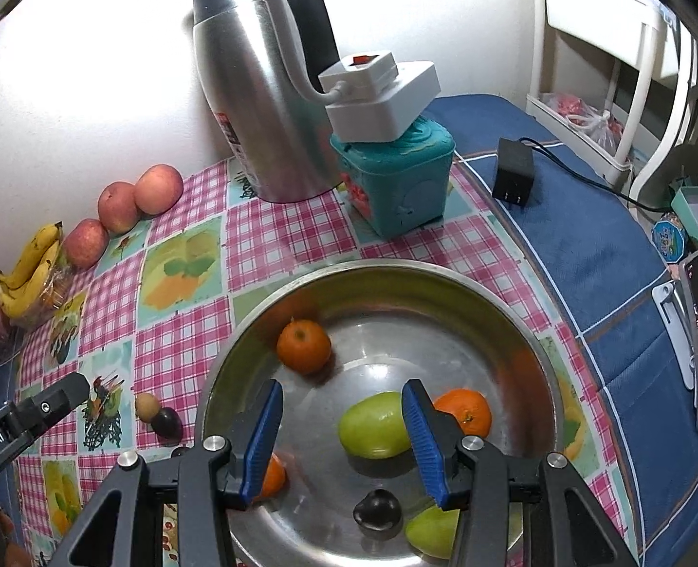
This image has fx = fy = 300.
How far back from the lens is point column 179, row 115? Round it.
32cm.
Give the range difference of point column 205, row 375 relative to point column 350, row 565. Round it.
9cm.
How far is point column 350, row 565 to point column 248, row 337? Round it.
18cm.
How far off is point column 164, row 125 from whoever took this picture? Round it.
33cm.
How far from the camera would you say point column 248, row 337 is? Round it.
20cm.
